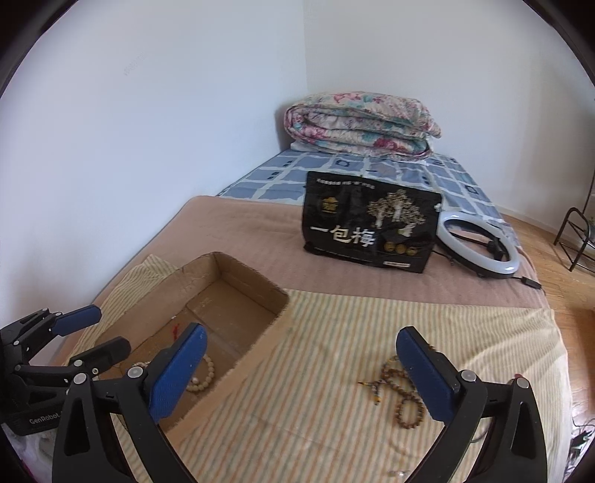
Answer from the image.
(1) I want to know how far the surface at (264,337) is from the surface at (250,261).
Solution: 8 in
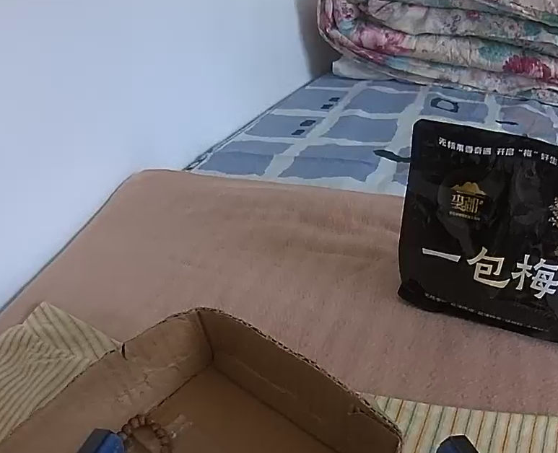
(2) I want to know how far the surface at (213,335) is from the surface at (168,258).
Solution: 7 in
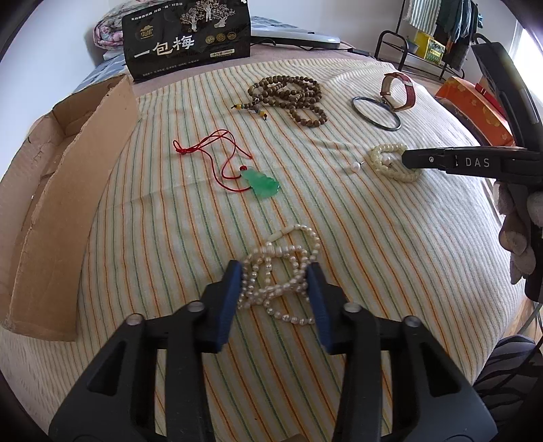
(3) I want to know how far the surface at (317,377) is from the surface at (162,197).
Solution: 6 in
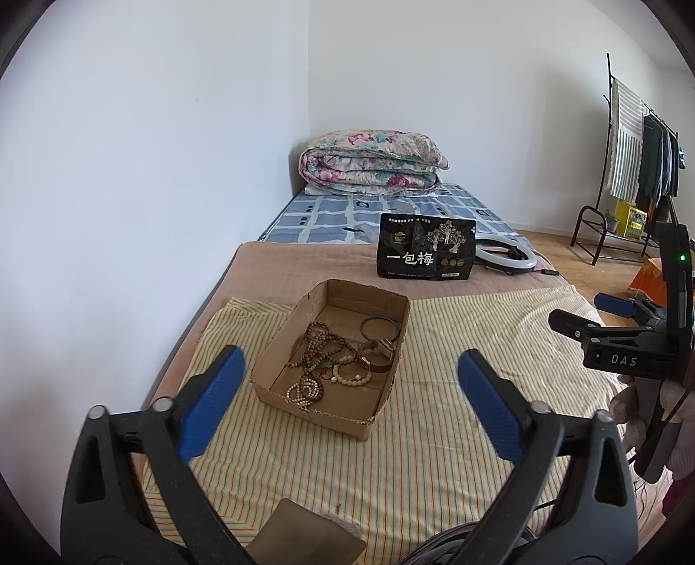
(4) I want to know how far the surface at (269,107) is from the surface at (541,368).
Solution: 44 in
